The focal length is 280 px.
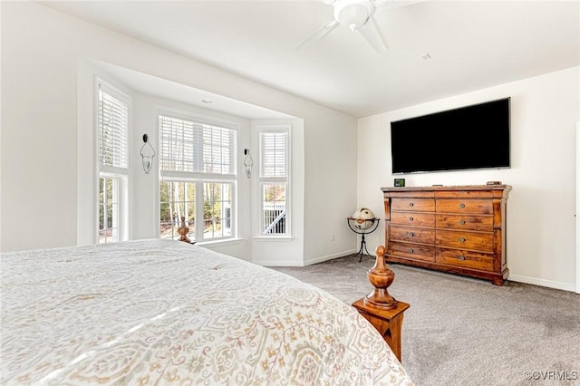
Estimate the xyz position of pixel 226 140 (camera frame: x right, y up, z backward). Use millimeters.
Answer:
(-986, 804, -4309)

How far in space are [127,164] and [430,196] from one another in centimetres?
399

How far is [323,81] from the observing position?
12.1ft

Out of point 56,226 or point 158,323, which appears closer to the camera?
point 158,323

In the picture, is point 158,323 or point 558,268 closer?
point 158,323

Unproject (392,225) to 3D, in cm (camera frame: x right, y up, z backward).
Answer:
(162, -51, -439)

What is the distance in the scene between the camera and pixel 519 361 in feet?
6.18

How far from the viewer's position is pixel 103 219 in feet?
10.00

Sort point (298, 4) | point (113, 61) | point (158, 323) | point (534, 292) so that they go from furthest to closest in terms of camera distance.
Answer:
point (534, 292) > point (113, 61) > point (298, 4) > point (158, 323)

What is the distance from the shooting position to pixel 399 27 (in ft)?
8.29

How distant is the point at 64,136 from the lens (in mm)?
2385

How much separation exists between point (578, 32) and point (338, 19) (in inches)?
93.9

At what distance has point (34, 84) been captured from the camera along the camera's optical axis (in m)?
2.23

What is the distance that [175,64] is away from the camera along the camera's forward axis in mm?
3053

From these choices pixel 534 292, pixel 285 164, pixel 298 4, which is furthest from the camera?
pixel 285 164

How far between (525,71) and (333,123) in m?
2.64

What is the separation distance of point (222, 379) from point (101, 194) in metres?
3.10

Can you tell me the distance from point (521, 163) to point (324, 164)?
271cm

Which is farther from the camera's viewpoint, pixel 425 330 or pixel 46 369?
pixel 425 330

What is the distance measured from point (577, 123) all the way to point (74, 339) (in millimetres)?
4690

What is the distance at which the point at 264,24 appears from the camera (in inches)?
97.8

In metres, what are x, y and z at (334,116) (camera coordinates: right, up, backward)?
(0.81, 1.38, -5.04)

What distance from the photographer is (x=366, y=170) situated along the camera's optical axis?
209 inches
